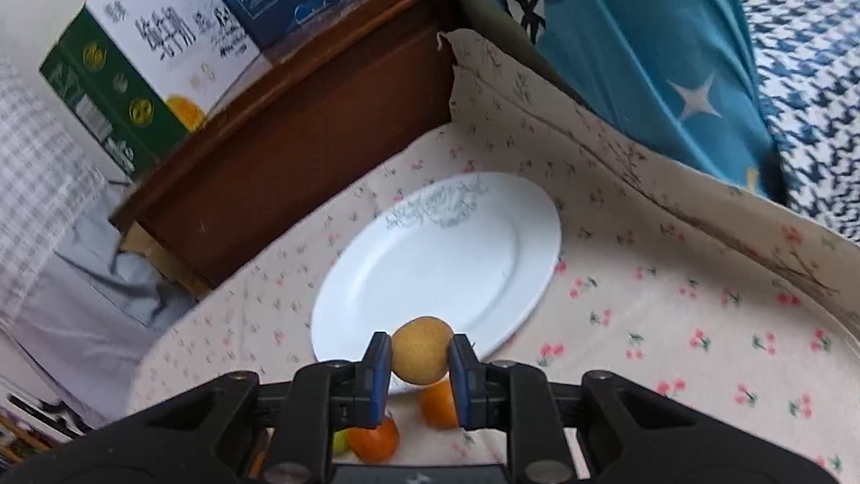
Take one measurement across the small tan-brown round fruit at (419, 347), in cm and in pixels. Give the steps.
Real size ≈ 2.4 cm
Opposite edges: (414, 384), (425, 316)
Apparent size = √((425 - 414)² + (384 - 316)²) = 69 px
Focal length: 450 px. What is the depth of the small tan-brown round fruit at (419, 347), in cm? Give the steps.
Distance from the camera = focal length · real size / apparent size = 450 · 2.4 / 69 = 15.7 cm
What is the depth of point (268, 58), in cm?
50.5
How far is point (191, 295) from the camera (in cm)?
74.0
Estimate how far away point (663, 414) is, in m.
0.07
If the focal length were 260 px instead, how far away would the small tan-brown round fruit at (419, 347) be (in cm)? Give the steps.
Distance from the camera = focal length · real size / apparent size = 260 · 2.4 / 69 = 9.0 cm
